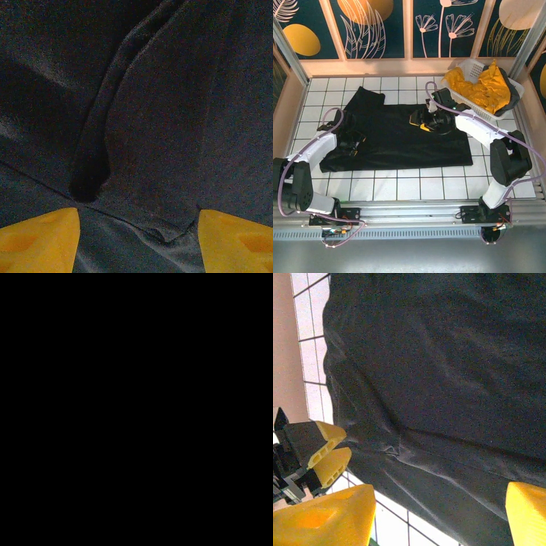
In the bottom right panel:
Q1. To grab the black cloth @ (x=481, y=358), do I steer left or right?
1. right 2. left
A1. 1.

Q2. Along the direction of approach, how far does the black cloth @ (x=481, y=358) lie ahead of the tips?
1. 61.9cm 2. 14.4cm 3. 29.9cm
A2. 2.

